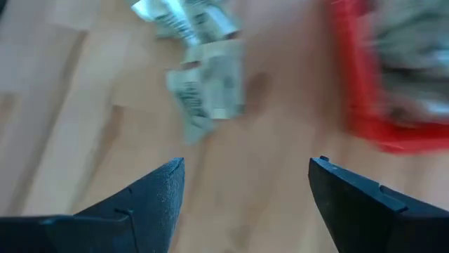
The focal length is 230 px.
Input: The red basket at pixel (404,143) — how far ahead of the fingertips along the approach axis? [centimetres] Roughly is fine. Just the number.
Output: 2
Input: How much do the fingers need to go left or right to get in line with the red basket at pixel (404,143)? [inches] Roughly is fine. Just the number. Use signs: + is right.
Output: 4
